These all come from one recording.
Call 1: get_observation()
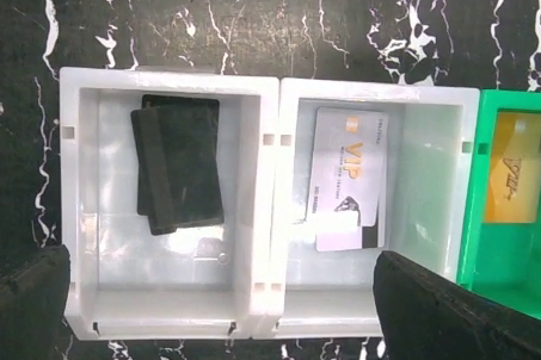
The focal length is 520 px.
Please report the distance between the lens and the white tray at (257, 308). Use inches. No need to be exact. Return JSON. {"value_in": 12}
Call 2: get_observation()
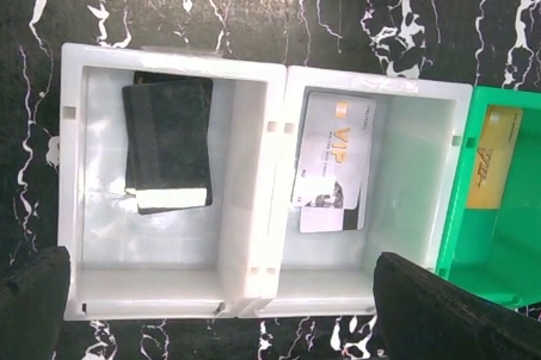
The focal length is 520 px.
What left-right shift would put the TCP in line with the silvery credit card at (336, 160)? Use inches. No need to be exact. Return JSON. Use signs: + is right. {"right_in": 3}
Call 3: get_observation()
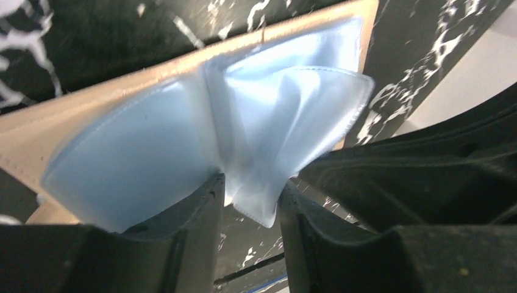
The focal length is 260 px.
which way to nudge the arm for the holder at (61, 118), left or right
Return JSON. {"value": "left"}
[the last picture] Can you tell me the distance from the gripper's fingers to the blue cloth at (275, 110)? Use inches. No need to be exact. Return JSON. {"value_in": 2}
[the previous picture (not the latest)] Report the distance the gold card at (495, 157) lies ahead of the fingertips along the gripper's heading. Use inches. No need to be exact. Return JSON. {"value_in": 8}
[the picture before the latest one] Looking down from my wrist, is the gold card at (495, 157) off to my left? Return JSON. {"value": false}
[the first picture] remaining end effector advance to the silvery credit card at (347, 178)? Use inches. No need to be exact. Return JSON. {"value_in": 7}
